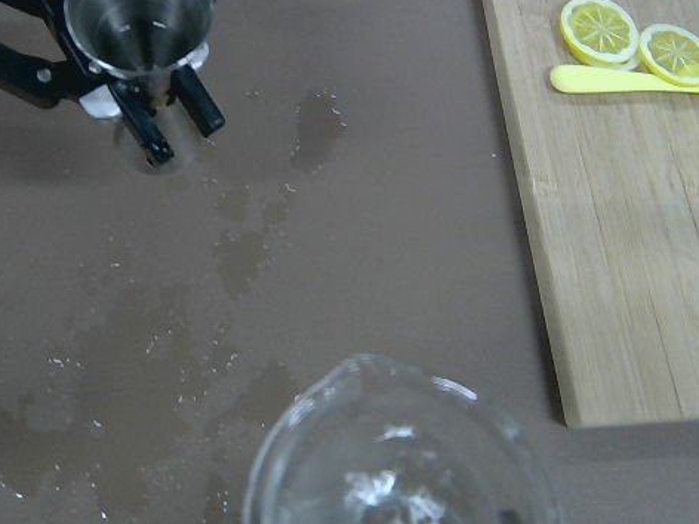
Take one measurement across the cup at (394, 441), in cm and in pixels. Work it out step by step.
Actual size ≈ 14.7 cm
Opposite edges: (264, 441), (524, 441)
Size in pixels = 524 − 264 = 260 px
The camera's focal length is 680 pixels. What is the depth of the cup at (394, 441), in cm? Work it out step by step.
Distance = focal length × actual size ÷ size in pixels = 680 × 14.7 ÷ 260 = 38.4 cm
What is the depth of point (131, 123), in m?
0.273
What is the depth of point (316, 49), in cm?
48.4
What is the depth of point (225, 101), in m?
0.456
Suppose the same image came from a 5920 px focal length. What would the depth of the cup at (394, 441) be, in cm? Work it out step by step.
Distance = focal length × actual size ÷ size in pixels = 5920 × 14.7 ÷ 260 = 334.7 cm
